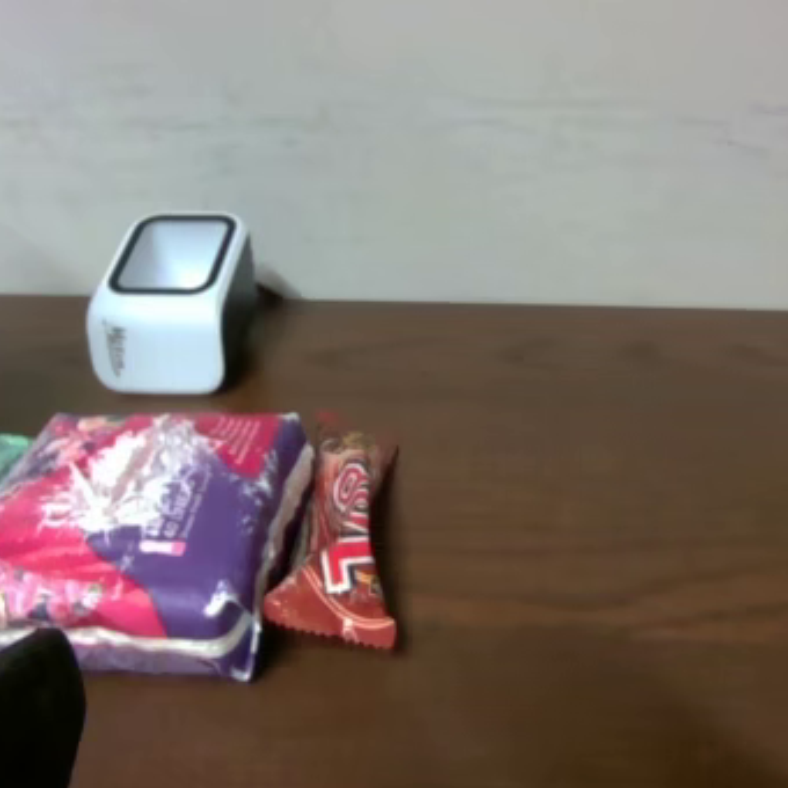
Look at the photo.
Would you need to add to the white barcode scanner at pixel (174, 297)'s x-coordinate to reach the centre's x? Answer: Yes
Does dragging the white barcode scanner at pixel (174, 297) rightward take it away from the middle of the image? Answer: No
